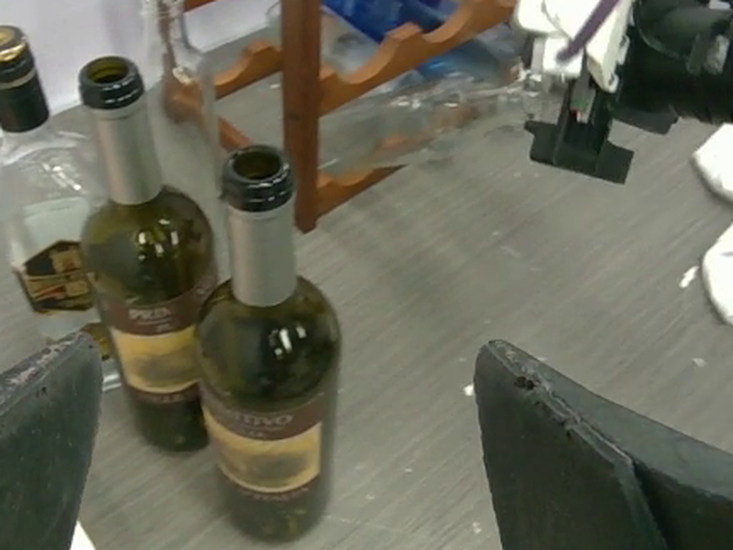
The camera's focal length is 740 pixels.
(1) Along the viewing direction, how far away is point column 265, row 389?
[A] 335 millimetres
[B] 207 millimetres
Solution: [A] 335 millimetres
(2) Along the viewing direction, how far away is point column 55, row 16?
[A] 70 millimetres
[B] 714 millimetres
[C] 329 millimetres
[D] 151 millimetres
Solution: [B] 714 millimetres
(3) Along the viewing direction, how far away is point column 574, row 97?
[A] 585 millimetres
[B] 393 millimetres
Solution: [B] 393 millimetres
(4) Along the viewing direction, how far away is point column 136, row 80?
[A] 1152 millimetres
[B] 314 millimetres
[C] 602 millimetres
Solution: [B] 314 millimetres
